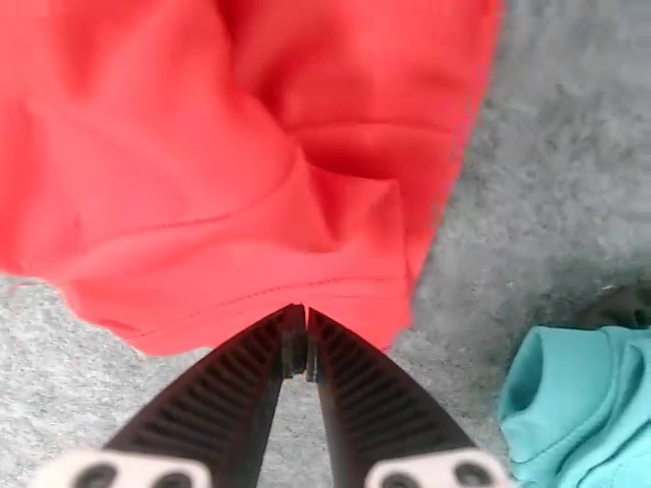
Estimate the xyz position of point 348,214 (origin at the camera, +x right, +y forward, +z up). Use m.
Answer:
(0.004, 0.133, 0.009)

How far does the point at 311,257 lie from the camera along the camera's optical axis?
0.141 meters

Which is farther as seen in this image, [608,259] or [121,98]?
[608,259]

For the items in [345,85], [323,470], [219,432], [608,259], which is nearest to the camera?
[219,432]

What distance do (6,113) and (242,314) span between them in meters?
0.094

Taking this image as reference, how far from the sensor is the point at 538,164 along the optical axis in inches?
5.38

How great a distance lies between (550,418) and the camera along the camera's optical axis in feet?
0.464

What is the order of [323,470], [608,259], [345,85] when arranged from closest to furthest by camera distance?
[345,85], [608,259], [323,470]

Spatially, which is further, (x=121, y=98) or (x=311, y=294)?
(x=311, y=294)

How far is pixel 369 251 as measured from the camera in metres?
0.143

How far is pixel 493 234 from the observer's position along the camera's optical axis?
149 mm

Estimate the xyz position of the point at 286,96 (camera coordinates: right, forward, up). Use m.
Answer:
(-0.014, 0.131, 0.042)

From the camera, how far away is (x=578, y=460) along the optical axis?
0.145m

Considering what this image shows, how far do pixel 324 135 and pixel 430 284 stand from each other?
6.4cm

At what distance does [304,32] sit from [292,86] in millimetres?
15

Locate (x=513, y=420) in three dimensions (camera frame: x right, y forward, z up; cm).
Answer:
(5.8, 15.0, -5.7)

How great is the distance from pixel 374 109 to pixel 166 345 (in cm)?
11.2

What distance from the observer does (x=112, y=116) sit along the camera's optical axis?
95mm

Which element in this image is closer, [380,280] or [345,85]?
[345,85]

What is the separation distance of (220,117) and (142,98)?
1.5 cm

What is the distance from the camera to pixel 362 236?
138 mm

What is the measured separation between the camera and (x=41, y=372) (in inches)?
7.71

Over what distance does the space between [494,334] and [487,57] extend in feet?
0.321
